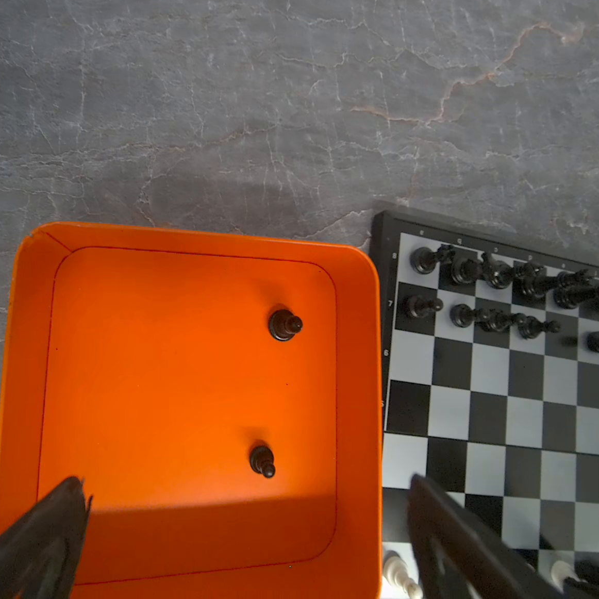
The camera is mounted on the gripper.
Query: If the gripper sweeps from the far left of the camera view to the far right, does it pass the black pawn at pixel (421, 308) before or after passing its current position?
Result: after
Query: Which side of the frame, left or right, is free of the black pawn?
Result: left
